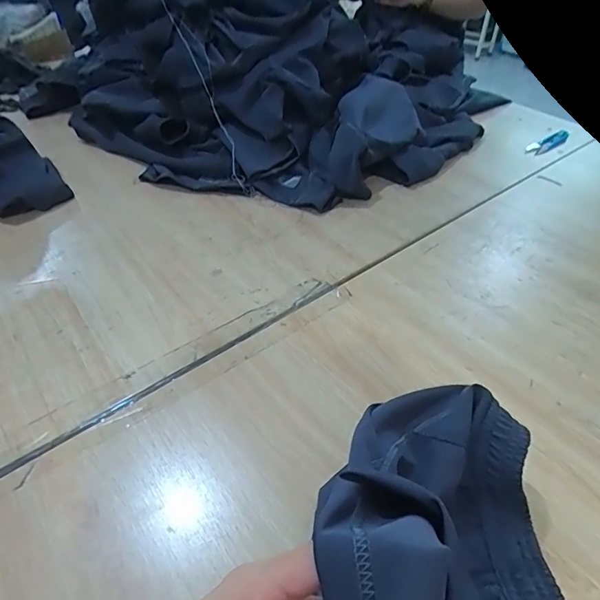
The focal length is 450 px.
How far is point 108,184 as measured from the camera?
0.759m

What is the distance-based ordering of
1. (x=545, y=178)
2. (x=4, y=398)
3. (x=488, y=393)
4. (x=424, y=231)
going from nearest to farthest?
(x=488, y=393) < (x=4, y=398) < (x=424, y=231) < (x=545, y=178)

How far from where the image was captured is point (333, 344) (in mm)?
502

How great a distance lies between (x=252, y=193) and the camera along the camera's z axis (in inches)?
28.45

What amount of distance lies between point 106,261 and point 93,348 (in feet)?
0.528

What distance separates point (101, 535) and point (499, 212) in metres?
0.660

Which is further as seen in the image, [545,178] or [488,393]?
[545,178]

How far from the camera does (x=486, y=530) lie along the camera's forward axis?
1.123 feet

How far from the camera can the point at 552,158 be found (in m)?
0.815

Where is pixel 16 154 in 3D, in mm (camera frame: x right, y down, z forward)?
(-458, -235, 726)

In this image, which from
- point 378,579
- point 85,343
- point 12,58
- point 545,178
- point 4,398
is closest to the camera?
point 378,579

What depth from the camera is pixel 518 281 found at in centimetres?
58.0

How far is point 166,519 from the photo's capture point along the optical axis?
36.7cm

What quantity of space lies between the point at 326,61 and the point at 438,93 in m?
0.262

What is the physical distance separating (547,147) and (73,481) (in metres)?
0.913

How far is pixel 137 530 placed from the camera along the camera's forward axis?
0.362 meters

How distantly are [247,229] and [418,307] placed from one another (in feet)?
0.899

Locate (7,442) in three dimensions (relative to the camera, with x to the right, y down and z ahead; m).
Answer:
(-0.273, 0.133, 0.418)

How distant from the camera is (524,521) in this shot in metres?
0.342

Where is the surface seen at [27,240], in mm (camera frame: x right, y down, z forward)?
(-396, -86, 652)

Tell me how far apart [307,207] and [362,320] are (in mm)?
245

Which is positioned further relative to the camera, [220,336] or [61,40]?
[61,40]

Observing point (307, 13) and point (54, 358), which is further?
point (307, 13)
